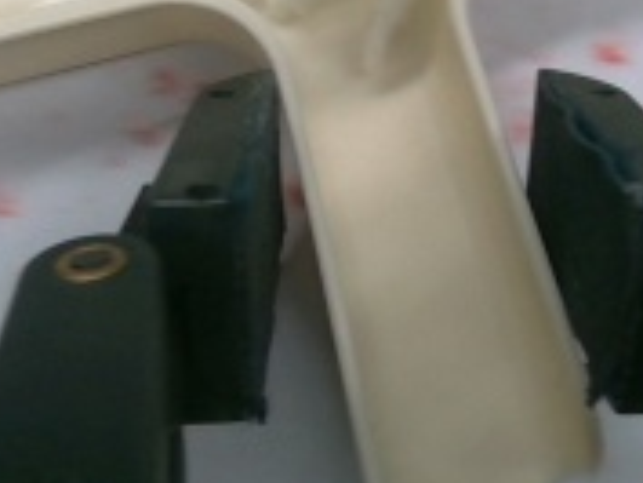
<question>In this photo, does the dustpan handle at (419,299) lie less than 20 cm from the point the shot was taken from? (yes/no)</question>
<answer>Yes.</answer>
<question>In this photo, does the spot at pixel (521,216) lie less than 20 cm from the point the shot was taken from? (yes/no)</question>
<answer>Yes.</answer>
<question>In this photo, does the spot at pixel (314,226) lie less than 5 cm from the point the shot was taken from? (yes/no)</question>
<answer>No.</answer>
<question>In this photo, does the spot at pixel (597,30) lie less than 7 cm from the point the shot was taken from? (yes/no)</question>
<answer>No.</answer>
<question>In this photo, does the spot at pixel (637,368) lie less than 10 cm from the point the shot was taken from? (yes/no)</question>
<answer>Yes.</answer>
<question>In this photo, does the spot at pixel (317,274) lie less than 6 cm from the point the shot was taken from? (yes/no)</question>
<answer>No.</answer>
